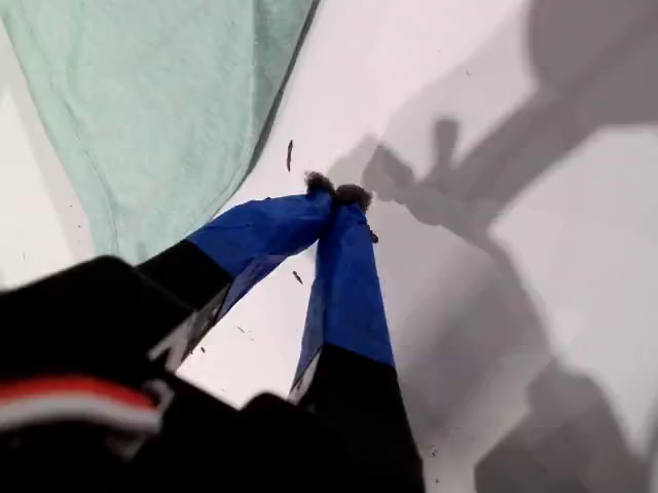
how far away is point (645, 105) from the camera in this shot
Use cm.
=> Approx. 10.6 centimetres.
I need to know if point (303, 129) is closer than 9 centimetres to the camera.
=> No.
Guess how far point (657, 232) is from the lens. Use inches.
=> Approx. 4.4 inches.
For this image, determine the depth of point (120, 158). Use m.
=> Approx. 0.253 metres.
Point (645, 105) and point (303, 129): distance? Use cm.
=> Approx. 9.4 centimetres.
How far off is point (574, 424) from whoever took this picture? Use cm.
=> Approx. 13.3 centimetres.
